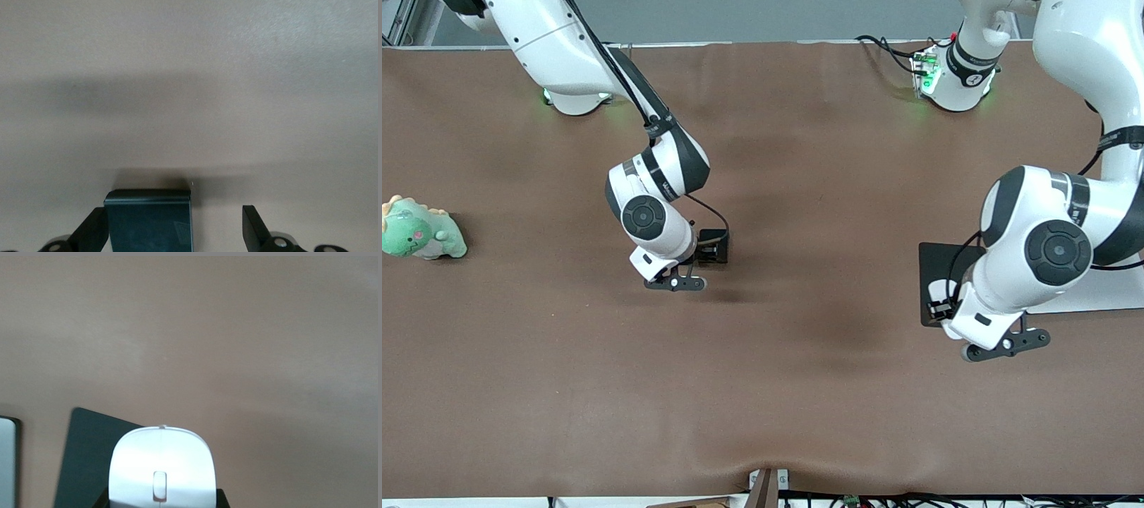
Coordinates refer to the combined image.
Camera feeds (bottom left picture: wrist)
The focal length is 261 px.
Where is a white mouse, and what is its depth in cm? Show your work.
Location: (161, 499)
Endpoints: (109, 497), (215, 497)
Apparent size = 215 - 109 = 106 px
Actual size ≈ 5.5 cm
Distance from the camera = focal length × actual size / apparent size = 261 × 5.5 / 106 = 13.5 cm
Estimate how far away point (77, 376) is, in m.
0.378
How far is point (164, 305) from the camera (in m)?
0.353
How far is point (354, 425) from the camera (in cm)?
36.2
